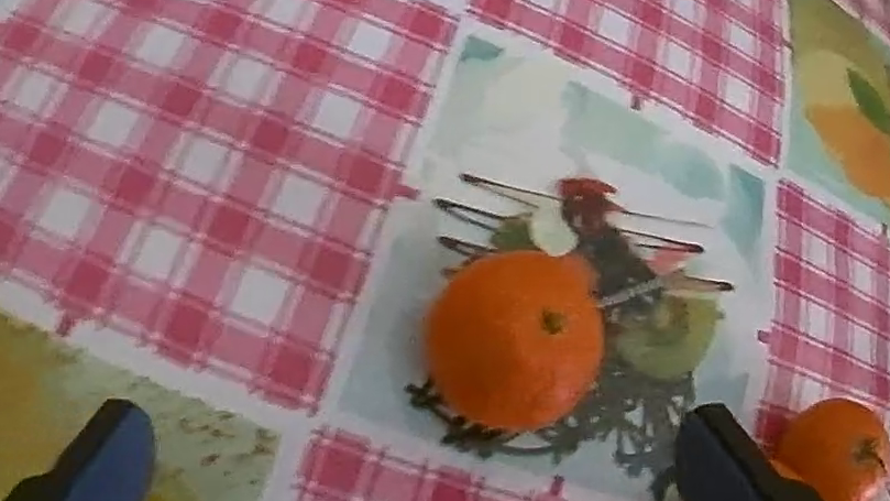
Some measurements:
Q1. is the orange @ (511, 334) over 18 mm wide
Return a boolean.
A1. true

